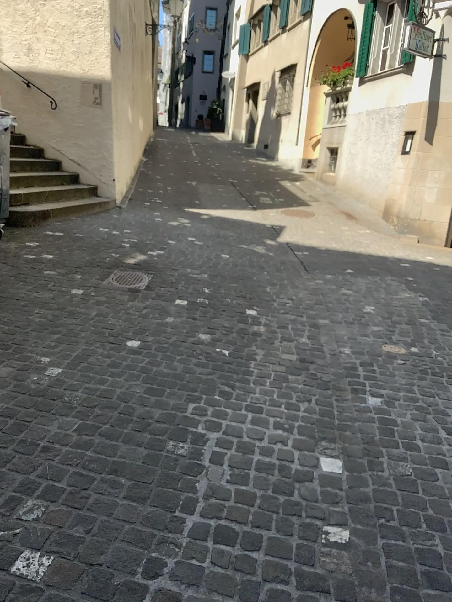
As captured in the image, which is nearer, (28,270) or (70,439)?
(70,439)

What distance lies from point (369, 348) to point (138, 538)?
2375mm

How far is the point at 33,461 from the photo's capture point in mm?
2057

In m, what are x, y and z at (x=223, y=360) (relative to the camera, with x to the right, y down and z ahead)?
(-0.02, 0.38, 3.18)

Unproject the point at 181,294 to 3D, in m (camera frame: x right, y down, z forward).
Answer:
(-0.39, -0.05, 4.34)

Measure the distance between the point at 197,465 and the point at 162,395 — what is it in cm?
60

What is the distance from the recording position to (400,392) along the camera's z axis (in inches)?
118

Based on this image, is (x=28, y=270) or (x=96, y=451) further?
(x=28, y=270)

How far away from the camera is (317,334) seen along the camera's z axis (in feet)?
12.6

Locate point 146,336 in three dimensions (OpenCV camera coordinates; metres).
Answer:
(-0.54, 0.25, 3.38)

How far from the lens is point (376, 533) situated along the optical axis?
188 cm

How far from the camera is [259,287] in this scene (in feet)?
15.9

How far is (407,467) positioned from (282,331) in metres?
1.65

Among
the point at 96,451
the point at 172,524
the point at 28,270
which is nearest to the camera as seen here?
the point at 172,524

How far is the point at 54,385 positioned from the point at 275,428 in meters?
1.17

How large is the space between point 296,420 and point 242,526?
0.83m

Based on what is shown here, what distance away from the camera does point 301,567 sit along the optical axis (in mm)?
1700

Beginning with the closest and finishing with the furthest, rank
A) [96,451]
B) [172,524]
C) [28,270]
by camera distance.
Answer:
[172,524]
[96,451]
[28,270]

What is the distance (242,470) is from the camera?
7.07ft

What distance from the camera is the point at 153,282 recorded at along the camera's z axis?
180 inches

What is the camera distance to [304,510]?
6.42 ft

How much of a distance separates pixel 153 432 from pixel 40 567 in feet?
2.69
